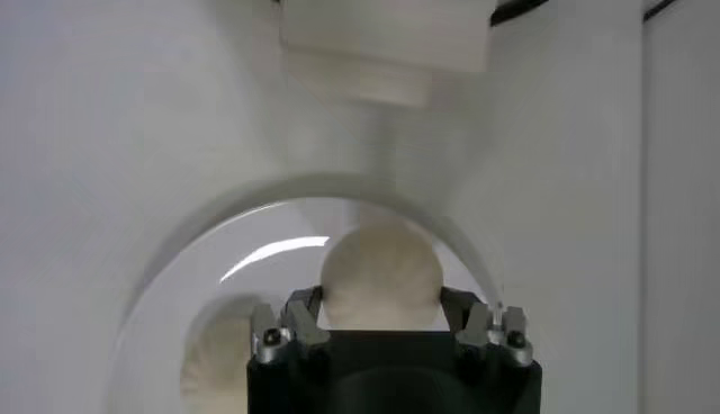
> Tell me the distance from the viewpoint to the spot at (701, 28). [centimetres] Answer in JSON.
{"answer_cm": 33.6}
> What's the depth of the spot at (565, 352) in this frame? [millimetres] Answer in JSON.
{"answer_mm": 369}
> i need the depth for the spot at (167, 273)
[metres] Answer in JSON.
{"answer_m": 0.292}
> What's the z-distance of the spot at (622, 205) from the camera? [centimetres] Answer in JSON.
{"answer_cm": 38.4}
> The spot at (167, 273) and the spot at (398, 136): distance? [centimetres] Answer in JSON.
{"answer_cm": 23.3}
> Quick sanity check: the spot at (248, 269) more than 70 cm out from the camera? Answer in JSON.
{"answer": false}
